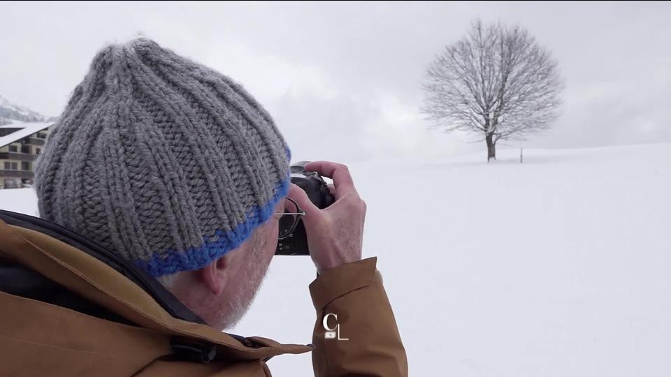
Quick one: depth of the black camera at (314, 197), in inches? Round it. about 28 in
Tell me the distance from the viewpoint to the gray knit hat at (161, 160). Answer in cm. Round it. about 49 cm
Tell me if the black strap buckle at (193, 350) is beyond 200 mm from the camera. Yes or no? yes
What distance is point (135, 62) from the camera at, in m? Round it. about 0.52 m
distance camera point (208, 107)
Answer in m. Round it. about 0.52 m
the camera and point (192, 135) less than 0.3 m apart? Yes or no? no
